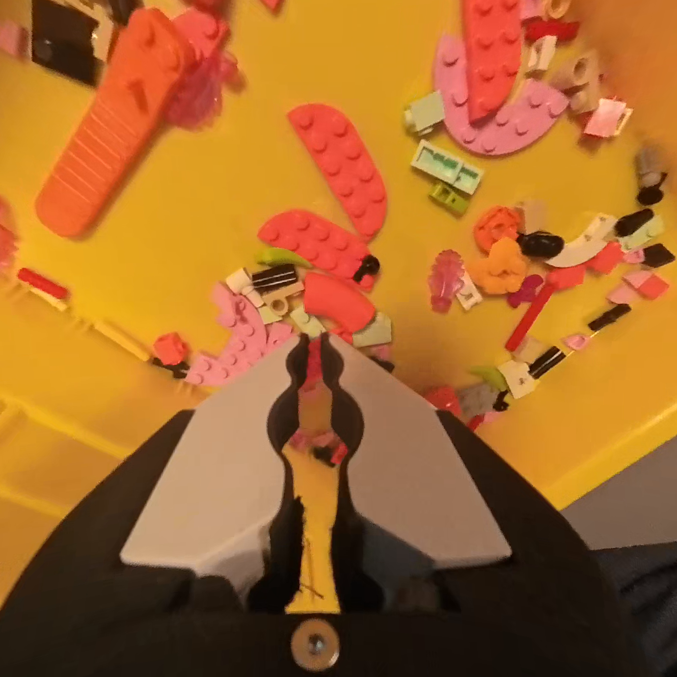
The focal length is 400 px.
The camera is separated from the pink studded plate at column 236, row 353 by 16.2 cm.
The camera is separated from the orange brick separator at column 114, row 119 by 12.1 cm.
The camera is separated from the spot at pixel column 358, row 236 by 15.1 cm.
